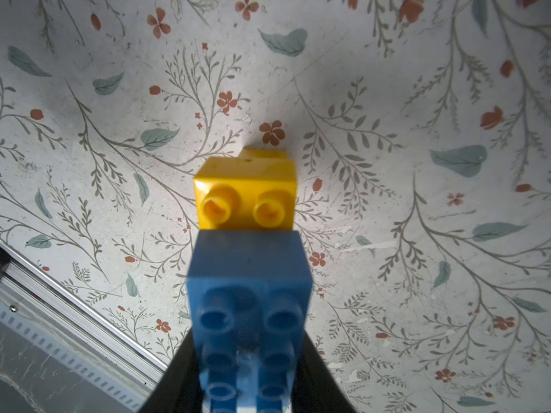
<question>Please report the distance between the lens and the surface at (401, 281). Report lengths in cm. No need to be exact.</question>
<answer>21</answer>
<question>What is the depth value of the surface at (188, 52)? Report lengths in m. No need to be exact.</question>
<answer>0.14</answer>
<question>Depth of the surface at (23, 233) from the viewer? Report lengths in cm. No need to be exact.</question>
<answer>20</answer>
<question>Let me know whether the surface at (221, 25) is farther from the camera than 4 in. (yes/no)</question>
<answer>Yes</answer>
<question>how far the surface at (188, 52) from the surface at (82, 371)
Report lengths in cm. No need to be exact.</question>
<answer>40</answer>
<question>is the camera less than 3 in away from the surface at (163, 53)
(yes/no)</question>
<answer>No</answer>
